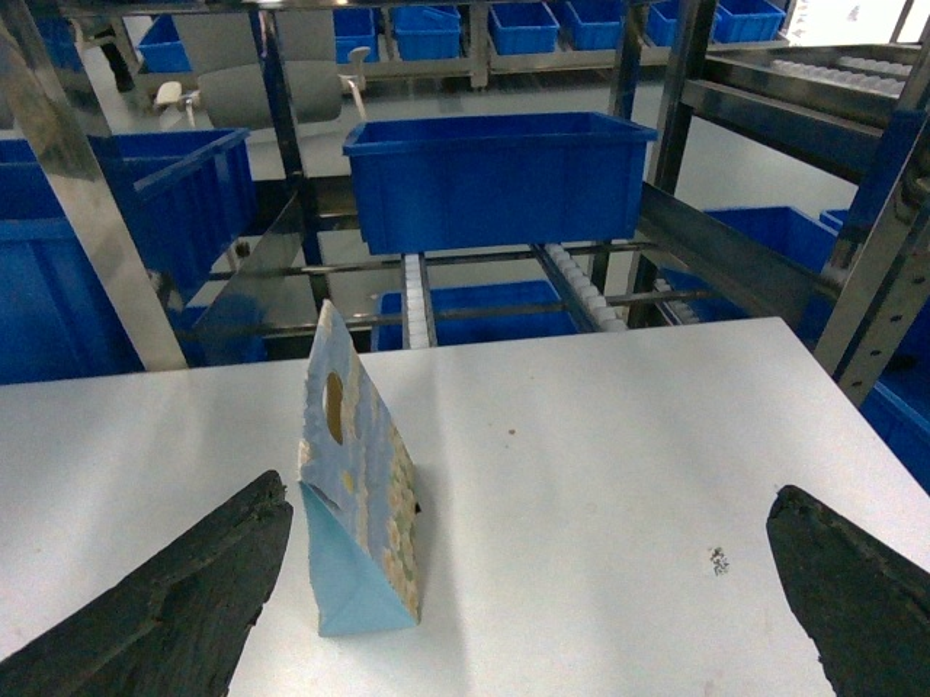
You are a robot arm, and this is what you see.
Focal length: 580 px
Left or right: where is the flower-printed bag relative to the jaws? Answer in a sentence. To line up with the flower-printed bag, the gripper must shift left.
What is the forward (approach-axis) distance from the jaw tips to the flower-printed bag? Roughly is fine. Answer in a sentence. In the gripper's forward direction, the gap from the tips to the flower-printed bag measures 15 cm.
